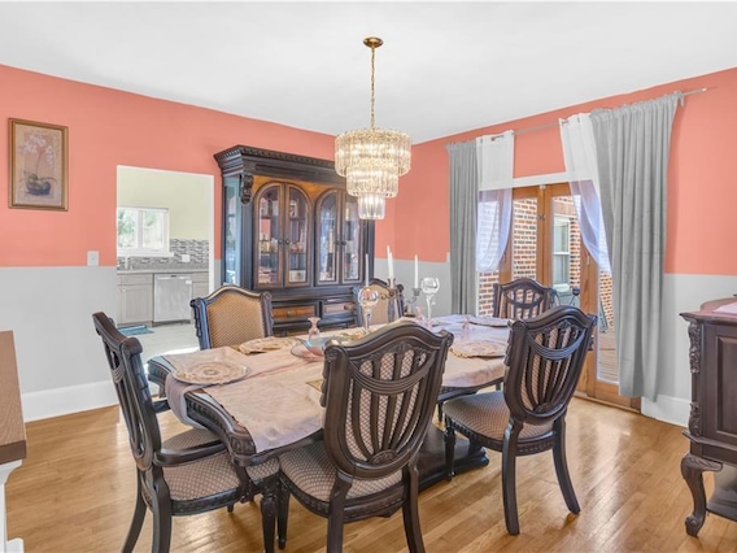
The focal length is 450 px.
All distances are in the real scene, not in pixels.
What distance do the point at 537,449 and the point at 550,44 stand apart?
7.69 ft

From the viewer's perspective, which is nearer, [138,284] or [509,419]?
[509,419]

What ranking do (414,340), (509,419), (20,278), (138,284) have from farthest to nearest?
(138,284), (20,278), (509,419), (414,340)

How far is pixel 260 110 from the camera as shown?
13.4ft

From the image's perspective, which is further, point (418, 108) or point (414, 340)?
point (418, 108)

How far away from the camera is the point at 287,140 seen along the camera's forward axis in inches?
181

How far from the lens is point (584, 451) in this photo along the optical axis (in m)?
2.93

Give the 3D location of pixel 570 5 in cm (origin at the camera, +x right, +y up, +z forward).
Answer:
(104, 139, 235)

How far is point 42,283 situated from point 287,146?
2.49m

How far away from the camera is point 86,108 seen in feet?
11.2

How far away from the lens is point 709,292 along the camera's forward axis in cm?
328

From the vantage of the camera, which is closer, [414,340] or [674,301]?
[414,340]

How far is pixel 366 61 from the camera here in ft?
9.81

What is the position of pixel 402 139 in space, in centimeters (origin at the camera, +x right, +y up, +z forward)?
(21, 84, 278)

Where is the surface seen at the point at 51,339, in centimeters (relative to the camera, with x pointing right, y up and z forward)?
(-242, -48, 336)

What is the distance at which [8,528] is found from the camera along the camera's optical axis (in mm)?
2000

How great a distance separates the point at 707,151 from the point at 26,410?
5.26 meters

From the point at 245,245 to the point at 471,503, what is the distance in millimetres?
2595

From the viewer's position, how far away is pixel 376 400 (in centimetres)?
151

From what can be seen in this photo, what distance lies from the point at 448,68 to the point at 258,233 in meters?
2.00

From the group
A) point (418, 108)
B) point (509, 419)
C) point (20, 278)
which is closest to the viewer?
point (509, 419)

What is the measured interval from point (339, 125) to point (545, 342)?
10.9ft

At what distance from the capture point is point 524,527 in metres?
2.12
